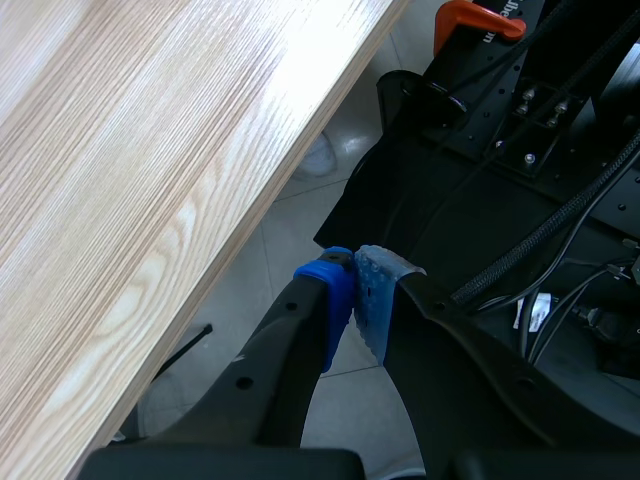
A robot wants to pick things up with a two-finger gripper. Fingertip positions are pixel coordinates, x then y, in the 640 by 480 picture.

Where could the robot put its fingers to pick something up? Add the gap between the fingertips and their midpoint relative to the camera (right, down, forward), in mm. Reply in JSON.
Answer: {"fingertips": [[397, 117], [428, 69]], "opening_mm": 64, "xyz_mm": [98, -170, 429]}

